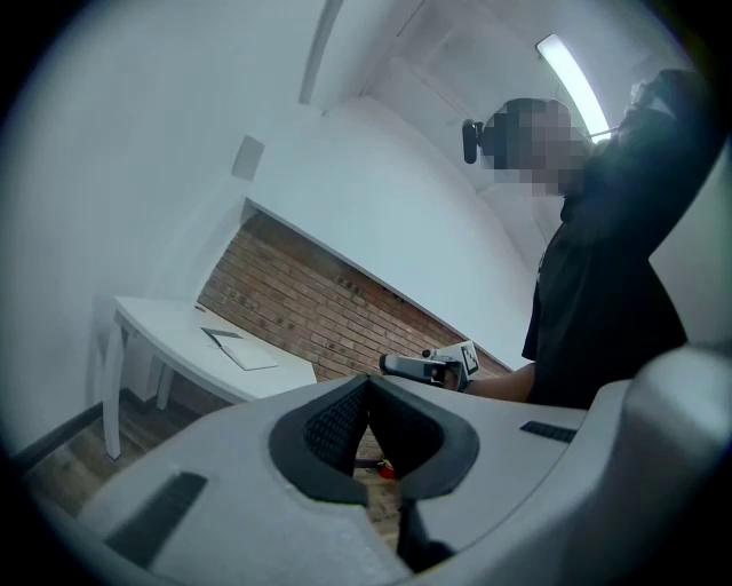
range to pixel (494, 321): 1.71 m
pixel (359, 288) z distance from camera: 1.21 m
pixel (271, 272) depth (from camera): 0.98 m
pixel (404, 230) vs pixel (495, 302) farther: pixel (495, 302)
real distance pixel (404, 230) to pixel (495, 302): 1.45 m
farther from viewpoint pixel (299, 157) vs pixel (284, 362): pixel (299, 157)
pixel (271, 272) / pixel (284, 362) distance: 0.53 m
